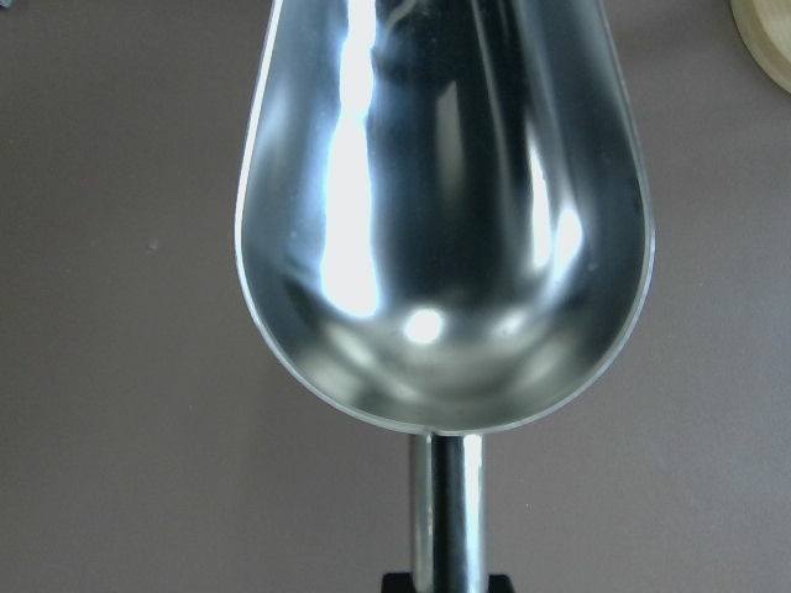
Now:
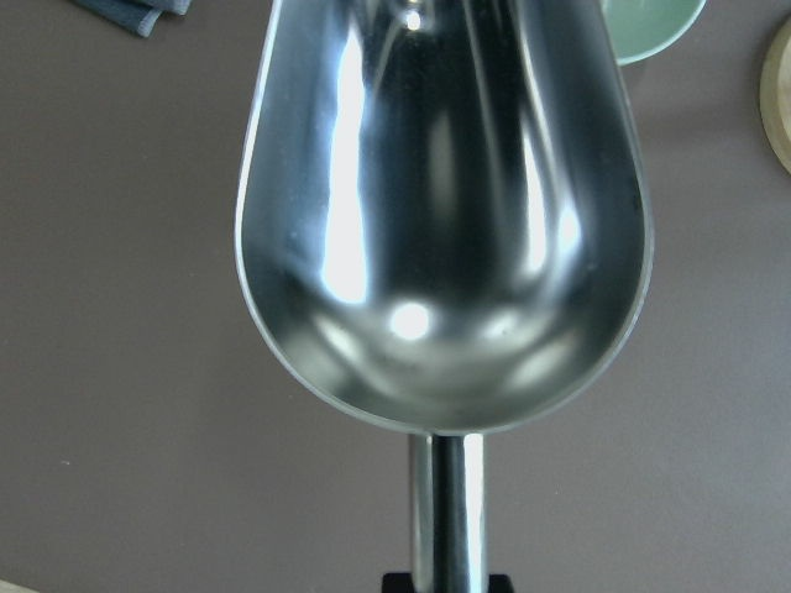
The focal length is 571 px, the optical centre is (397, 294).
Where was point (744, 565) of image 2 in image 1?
out of view
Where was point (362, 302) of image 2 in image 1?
moved
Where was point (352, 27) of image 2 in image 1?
out of view
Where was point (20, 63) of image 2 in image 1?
out of view
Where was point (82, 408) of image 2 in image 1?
out of view
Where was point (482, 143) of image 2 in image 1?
moved
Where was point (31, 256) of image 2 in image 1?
out of view
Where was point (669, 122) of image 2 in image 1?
[621, 34]
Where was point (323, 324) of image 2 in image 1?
moved
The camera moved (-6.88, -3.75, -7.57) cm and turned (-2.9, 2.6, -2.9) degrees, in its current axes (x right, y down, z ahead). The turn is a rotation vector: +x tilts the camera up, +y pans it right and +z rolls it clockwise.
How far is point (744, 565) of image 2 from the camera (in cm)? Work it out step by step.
Same point in image 1: out of view, so can't triangulate
Depth by eye ≈ 40.3 cm
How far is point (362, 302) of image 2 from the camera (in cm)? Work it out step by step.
Same point in image 1: it moved, so can't triangulate
Depth by eye ≈ 14.7 cm
